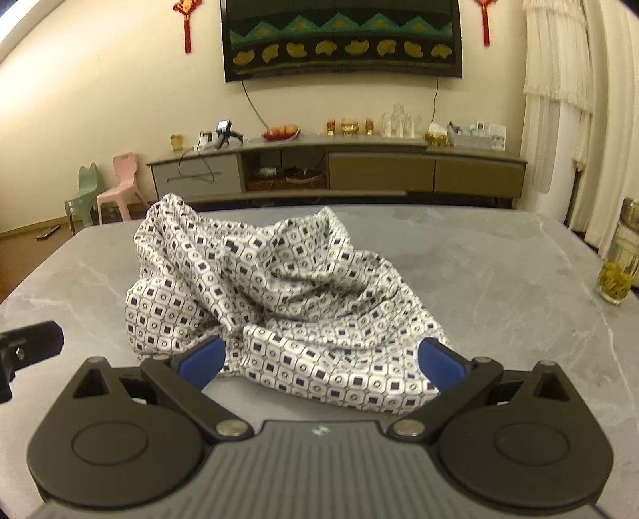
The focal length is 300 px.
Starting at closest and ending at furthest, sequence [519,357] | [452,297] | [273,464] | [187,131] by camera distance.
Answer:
[273,464], [519,357], [452,297], [187,131]

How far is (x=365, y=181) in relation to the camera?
153.3 centimetres

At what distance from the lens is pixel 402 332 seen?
11.17 inches

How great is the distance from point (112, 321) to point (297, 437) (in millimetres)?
428

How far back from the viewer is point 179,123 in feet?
5.640

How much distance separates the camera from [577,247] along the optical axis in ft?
1.461

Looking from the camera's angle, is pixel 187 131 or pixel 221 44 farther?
pixel 187 131

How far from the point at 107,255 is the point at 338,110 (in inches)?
62.65

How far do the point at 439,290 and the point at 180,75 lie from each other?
2121mm

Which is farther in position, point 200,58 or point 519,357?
point 200,58

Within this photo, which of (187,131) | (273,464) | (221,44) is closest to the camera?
(273,464)

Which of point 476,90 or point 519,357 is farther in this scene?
point 476,90

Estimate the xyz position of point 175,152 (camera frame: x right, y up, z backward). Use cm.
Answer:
(-99.1, 85.4, -173.9)

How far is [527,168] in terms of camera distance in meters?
1.403

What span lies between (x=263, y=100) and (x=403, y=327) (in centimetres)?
183.6

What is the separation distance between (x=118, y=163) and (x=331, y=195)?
1737 mm

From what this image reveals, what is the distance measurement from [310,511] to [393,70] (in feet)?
6.189

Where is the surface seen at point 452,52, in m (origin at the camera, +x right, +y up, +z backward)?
(0.765, 1.322, -1.259)

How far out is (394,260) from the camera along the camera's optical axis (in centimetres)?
42.5

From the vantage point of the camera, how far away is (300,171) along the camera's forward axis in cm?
171.9

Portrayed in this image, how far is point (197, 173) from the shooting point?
1586mm

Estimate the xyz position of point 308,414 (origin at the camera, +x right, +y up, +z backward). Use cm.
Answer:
(-1.2, -11.7, -23.9)

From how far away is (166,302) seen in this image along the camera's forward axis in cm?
27.3
